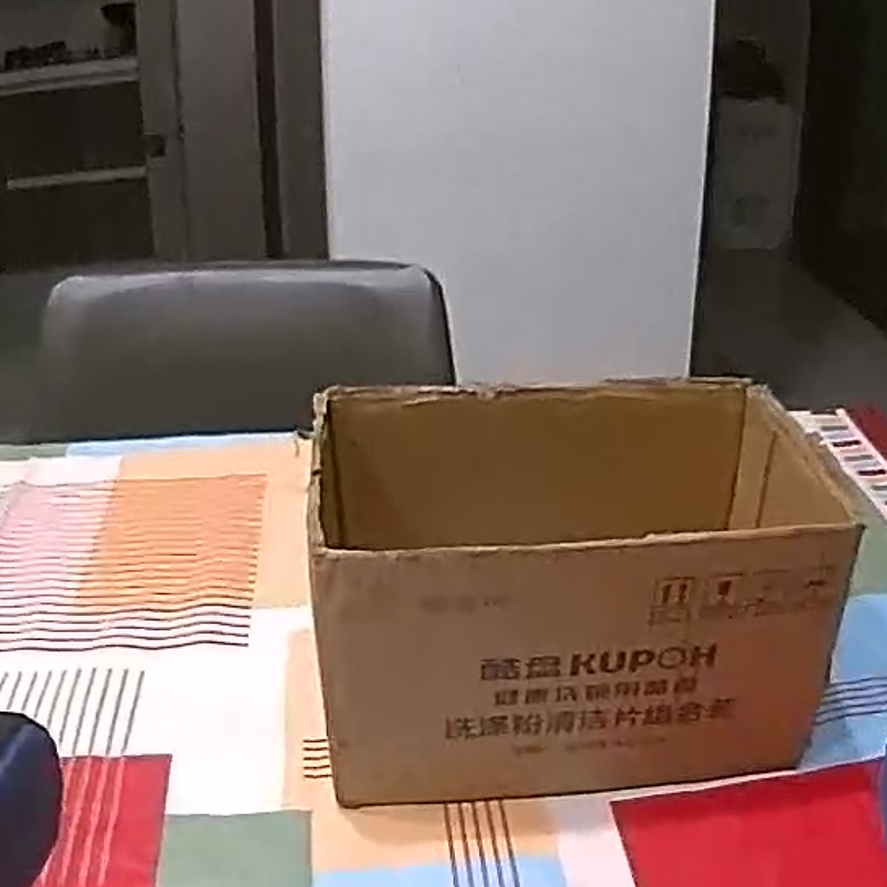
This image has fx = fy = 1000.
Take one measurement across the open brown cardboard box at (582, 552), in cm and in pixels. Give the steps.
True size ≈ 20.7 cm
Edge pixels: (577, 384), (591, 793)
Size in the image = √((591 − 577)² + (793 − 384)²) = 409 px
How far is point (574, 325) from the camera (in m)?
1.612
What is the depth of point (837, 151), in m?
3.218
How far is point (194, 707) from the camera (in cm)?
51.1
